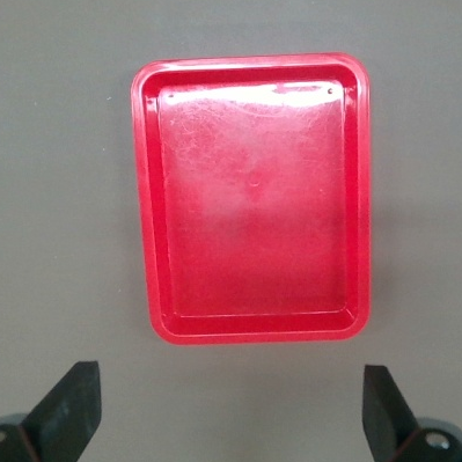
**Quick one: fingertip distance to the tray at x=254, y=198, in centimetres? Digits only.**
38.5

